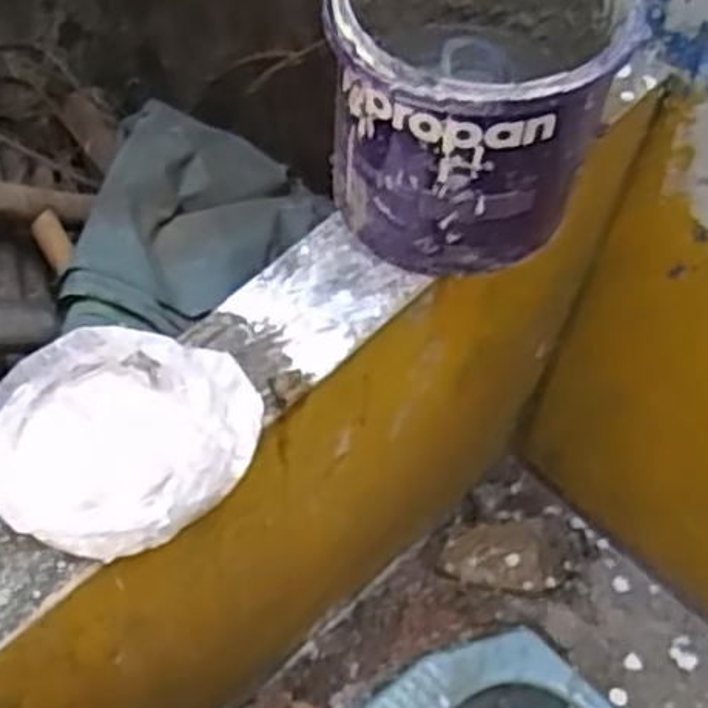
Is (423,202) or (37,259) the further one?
(37,259)

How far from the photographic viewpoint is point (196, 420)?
2.016ft

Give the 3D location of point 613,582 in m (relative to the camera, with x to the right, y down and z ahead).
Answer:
(0.336, 0.301, 1.401)

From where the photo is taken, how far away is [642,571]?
1.410 m

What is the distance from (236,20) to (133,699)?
85.9 centimetres

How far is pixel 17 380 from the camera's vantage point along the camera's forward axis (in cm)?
64.6

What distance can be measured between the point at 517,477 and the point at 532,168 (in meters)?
0.849

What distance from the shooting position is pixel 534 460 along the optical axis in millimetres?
1437

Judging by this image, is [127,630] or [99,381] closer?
[99,381]

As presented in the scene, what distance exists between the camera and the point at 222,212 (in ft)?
3.762

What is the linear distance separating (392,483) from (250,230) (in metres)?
0.330

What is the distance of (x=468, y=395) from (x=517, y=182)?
1.295ft

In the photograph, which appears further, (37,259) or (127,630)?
(37,259)

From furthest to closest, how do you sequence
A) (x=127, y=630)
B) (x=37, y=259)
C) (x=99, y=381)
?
(x=37, y=259)
(x=127, y=630)
(x=99, y=381)

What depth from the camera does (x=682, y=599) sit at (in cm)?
138.5

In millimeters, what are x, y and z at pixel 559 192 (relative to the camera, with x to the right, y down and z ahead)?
(131, -105, 683)

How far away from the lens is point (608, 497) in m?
1.398

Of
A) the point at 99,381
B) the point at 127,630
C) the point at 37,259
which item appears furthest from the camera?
the point at 37,259

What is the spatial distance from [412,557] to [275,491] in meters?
0.654

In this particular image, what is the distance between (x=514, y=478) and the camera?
4.756 feet

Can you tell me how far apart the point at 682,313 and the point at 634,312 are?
0.275 feet

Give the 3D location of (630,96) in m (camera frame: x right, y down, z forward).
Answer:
(0.220, -0.209, 0.859)

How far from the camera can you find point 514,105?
58.6 centimetres
